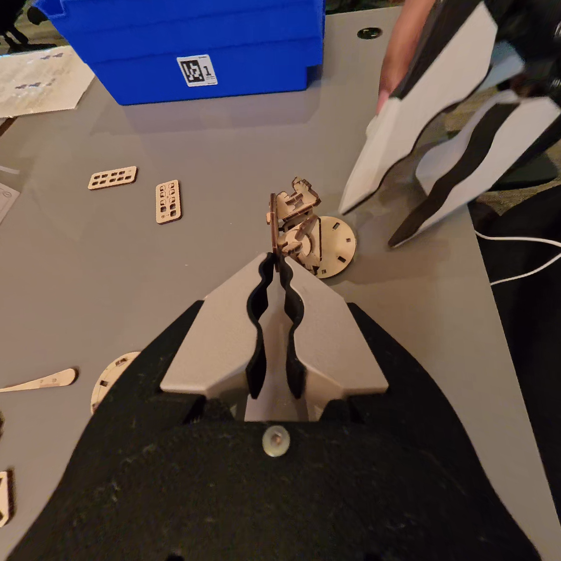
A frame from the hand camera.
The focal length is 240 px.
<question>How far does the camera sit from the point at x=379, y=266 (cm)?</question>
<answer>Depth: 18.6 centimeters.</answer>
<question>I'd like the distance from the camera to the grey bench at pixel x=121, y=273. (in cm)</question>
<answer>Estimated at 21.2 centimeters.</answer>
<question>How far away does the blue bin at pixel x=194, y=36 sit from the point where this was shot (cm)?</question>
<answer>About 25.3 centimeters from the camera.</answer>
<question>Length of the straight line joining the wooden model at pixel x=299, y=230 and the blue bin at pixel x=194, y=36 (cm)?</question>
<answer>Roughly 28.0 centimeters.</answer>
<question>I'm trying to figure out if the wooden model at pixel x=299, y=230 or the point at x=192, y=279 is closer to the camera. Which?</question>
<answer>The wooden model at pixel x=299, y=230.</answer>
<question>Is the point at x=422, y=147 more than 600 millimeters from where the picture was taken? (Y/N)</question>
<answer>N</answer>
